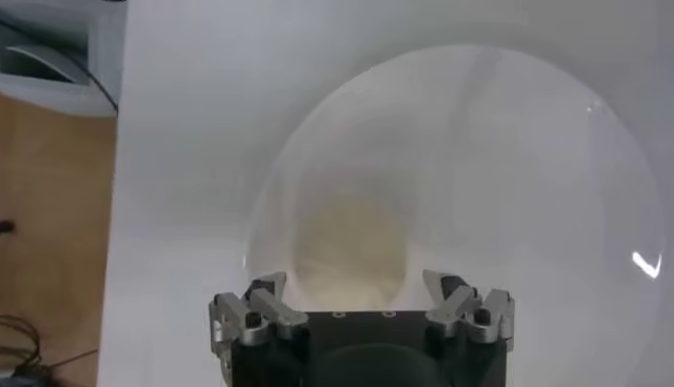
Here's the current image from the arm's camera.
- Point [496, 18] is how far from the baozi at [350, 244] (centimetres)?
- 19.8 centimetres
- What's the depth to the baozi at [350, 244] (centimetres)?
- 25.0 centimetres
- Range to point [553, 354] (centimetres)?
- 27.7 centimetres
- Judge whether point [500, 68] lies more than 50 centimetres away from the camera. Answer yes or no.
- no
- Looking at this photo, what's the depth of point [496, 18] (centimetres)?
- 25.6 centimetres
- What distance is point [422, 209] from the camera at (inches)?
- 10.0 inches
